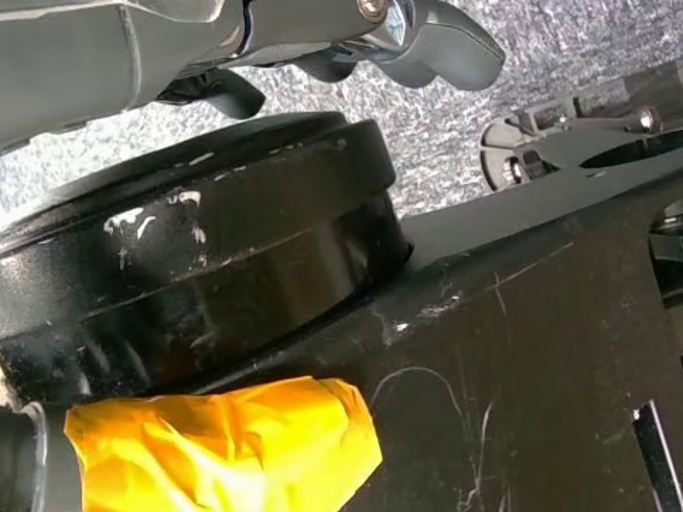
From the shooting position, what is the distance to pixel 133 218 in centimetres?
12.2

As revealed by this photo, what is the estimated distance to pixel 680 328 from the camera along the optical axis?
0.707ft

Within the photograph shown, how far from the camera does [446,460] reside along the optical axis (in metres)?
0.155

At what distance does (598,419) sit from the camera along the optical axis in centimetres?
18.8

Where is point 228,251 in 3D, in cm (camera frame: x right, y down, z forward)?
(-2.4, -0.1, 13.0)

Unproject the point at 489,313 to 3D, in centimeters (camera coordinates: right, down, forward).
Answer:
(3.9, 1.5, 16.3)

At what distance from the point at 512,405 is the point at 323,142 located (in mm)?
87

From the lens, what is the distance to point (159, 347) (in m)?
0.131

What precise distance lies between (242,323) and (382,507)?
55 millimetres

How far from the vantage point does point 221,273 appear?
5.17 inches

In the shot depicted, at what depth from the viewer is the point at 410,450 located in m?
0.150

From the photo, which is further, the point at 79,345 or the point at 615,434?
the point at 615,434

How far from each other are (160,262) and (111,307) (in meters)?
0.014

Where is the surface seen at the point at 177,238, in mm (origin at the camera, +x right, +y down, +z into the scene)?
(-34, -4, 125)

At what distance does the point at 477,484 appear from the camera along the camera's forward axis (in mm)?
161

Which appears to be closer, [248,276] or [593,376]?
[248,276]

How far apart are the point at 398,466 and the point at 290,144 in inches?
3.16

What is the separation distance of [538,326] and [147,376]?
4.17 inches

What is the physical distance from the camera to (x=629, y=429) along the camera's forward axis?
197 millimetres
